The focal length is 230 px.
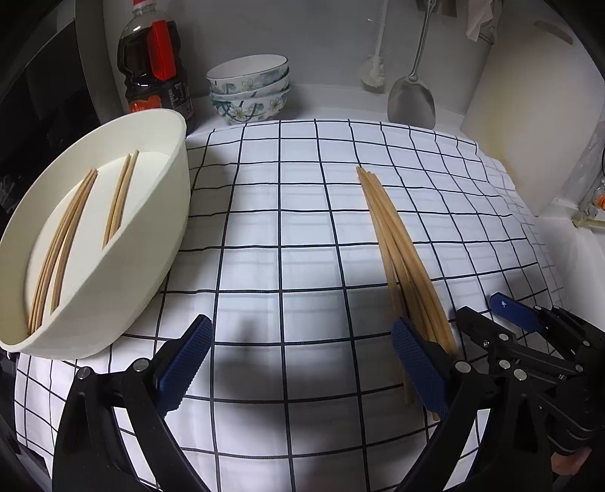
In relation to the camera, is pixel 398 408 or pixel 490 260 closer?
pixel 398 408

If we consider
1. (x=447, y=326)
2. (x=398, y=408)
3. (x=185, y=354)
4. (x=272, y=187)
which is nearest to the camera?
(x=185, y=354)

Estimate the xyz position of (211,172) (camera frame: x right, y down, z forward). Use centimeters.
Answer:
(-10.4, -9.3, 24.1)

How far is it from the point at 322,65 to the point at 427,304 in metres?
0.399

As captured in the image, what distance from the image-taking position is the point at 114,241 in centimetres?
8.8

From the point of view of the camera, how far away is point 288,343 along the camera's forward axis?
14.8 cm

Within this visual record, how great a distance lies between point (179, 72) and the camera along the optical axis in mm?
219

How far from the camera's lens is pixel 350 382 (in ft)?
0.441

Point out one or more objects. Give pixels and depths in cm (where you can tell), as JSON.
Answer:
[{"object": "white board", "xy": [529, 113]}, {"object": "brush", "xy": [373, 72], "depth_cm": 30.2}, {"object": "hanging metal spatula", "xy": [410, 98], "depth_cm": 27.5}, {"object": "checked cloth", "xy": [283, 227], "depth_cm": 20.2}, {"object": "cream basin", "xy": [114, 265], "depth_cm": 9.2}, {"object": "dark sauce bottle", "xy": [154, 64]}]

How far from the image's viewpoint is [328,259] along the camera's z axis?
0.612 ft

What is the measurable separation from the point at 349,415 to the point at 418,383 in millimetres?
71

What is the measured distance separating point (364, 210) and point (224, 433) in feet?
0.723

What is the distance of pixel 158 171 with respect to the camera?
20.7 cm

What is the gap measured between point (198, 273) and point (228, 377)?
0.275 ft

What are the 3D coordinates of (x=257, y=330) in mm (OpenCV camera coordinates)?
(-31, 53, 151)

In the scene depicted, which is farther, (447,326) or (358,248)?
(358,248)

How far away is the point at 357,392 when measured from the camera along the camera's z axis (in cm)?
13.0

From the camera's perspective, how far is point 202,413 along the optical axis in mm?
114
